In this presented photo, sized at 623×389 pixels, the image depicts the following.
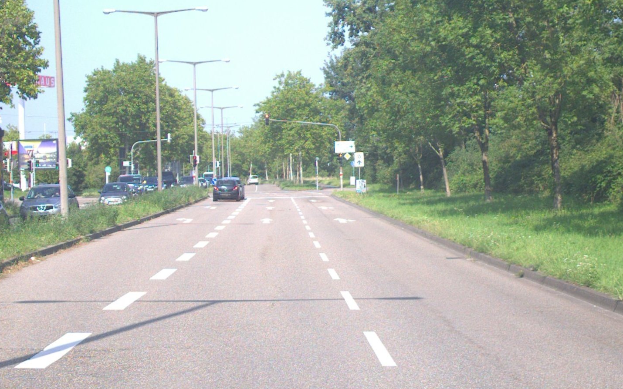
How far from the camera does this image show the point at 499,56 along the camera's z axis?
42.6 metres

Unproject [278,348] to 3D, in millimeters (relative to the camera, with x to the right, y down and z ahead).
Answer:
(-306, 1431, 13910)

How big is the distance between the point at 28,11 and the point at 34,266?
43793 millimetres

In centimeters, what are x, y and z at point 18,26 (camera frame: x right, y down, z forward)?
(-1339, -761, 6821)

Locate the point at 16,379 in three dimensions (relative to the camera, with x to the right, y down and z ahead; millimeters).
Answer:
(-2308, 1441, 11700)

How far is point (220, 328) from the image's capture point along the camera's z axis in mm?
15903

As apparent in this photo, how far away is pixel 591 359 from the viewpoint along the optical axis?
13140 millimetres

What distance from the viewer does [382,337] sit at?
1502 cm

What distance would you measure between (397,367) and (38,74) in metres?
58.2

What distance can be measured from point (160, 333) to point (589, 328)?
4547 mm

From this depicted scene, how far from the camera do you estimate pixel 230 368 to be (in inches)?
485

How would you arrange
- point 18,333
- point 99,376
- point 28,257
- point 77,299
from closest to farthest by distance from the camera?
point 99,376 < point 18,333 < point 77,299 < point 28,257

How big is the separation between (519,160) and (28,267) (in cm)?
4743

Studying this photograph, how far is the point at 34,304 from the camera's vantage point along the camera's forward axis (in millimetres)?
19054

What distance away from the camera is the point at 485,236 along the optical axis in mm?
33158

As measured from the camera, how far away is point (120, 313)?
57.9ft

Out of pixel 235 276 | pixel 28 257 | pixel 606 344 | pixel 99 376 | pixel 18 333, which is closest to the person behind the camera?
pixel 99 376

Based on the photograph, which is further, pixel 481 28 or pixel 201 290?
pixel 481 28

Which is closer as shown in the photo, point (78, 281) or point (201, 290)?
point (201, 290)

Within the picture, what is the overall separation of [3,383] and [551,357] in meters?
4.82

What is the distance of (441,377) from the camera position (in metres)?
11.8

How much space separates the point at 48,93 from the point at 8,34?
13895 mm
